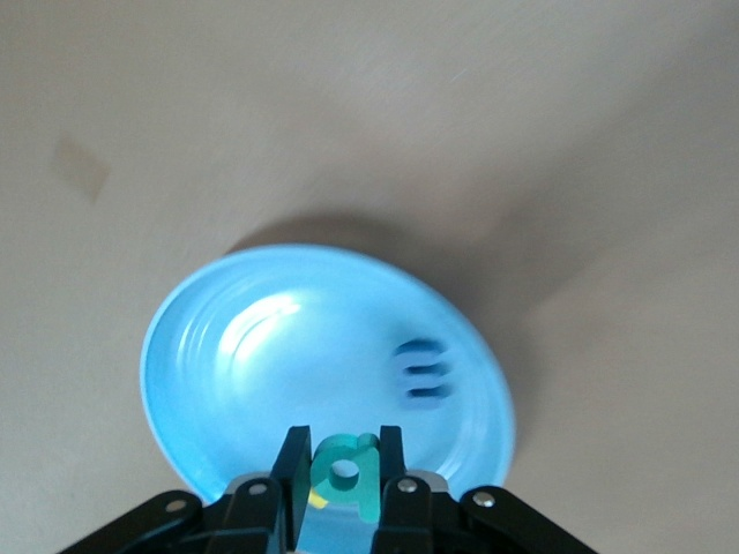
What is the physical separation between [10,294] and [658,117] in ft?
1.15

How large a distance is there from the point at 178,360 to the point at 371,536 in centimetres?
15.5

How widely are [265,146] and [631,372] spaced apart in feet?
0.67

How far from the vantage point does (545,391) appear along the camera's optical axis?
227mm

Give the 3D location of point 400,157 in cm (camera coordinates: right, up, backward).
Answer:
(1.2, 5.5, -19.7)

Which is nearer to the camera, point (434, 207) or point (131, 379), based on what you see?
point (434, 207)

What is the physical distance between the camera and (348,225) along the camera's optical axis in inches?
8.36

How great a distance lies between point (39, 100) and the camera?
216mm

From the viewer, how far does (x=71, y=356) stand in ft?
0.91

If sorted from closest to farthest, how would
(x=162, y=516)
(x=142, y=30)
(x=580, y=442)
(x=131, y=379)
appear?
(x=162, y=516)
(x=142, y=30)
(x=580, y=442)
(x=131, y=379)

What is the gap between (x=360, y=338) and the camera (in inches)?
9.00

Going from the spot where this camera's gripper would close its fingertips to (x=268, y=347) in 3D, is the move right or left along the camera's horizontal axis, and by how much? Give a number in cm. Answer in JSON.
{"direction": "left", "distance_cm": 4.6}

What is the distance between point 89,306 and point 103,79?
0.13 m

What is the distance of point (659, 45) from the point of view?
0.17 m

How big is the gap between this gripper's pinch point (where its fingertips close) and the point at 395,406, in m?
0.08

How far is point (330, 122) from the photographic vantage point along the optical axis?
196 millimetres

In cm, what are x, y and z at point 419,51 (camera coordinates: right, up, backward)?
(1.9, 9.3, -18.0)

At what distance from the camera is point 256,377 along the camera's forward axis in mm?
251

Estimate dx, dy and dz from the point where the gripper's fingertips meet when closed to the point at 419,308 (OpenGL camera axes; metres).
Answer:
(0.032, 0.050, -0.045)

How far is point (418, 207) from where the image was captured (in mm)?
203

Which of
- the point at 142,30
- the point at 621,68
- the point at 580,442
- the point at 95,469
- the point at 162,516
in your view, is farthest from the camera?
the point at 95,469

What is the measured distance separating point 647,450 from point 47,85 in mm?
349

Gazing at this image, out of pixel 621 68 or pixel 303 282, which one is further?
pixel 303 282

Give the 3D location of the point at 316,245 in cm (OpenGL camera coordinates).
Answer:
(-2.7, 1.8, -21.9)

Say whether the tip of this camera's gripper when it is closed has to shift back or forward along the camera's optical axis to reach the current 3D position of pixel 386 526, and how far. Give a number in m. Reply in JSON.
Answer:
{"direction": "back", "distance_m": 0.070}

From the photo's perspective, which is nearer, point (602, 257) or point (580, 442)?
point (602, 257)

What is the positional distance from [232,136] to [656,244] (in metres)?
0.19
